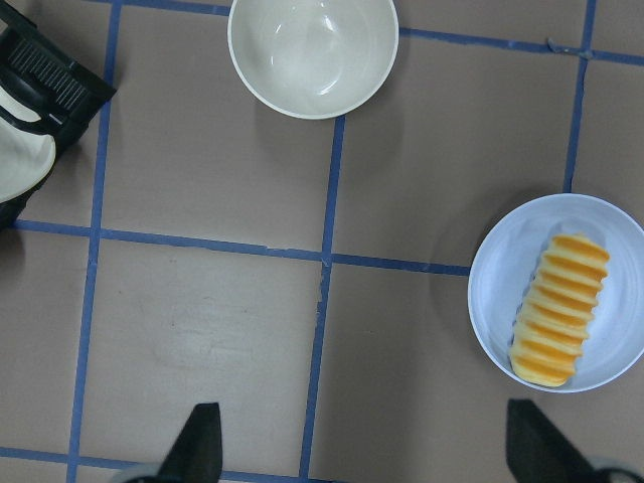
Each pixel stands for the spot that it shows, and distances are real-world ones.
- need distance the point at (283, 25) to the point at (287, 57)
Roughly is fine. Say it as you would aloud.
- three centimetres
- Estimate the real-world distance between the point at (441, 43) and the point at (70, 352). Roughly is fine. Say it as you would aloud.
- fifty centimetres
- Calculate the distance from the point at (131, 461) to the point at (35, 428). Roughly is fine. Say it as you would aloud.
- eleven centimetres
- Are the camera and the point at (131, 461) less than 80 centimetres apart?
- yes
